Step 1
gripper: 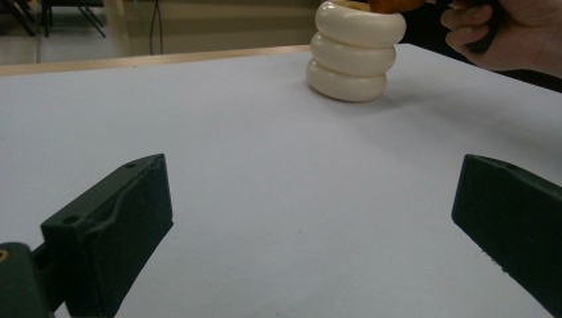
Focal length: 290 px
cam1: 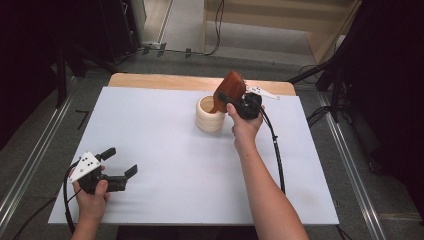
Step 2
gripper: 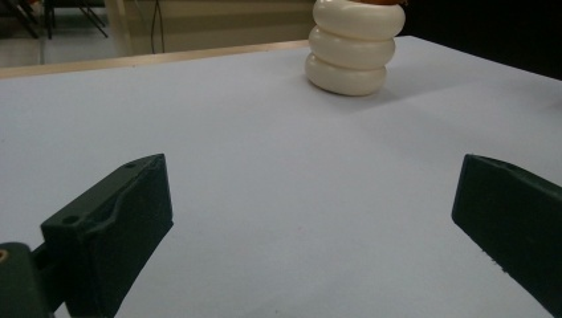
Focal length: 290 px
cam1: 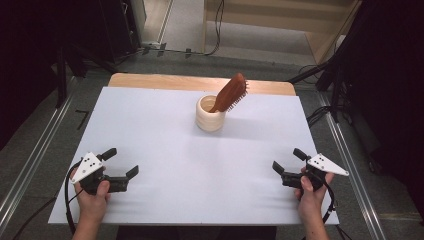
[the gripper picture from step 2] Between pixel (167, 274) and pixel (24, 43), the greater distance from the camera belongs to pixel (24, 43).
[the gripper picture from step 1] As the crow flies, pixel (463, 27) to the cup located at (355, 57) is eleven centimetres.
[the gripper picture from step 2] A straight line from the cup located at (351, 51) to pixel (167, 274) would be twenty-eight centimetres long.
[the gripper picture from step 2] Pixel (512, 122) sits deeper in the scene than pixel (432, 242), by fifteen centimetres.
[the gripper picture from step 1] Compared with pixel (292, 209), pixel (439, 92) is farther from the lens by twenty-three centimetres.
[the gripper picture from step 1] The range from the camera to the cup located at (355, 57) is thirty-two centimetres.
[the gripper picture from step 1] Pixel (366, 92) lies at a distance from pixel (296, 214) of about twenty-one centimetres.
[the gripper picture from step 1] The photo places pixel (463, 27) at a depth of thirty centimetres.
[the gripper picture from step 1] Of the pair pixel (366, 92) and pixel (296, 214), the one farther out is pixel (366, 92).
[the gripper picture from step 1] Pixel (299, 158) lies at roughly twenty-five centimetres from the camera.
